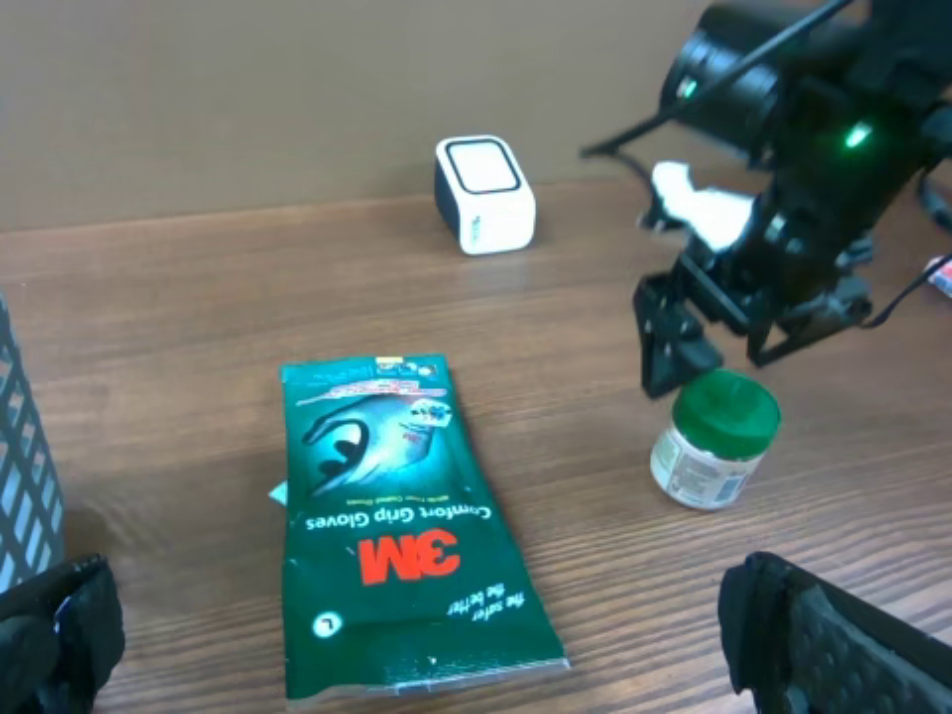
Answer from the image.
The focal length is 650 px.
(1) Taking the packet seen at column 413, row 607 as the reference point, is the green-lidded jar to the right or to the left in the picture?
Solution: Right.
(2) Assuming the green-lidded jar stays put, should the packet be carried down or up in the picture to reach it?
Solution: Up.
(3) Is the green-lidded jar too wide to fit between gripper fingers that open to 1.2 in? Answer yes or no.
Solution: Yes.
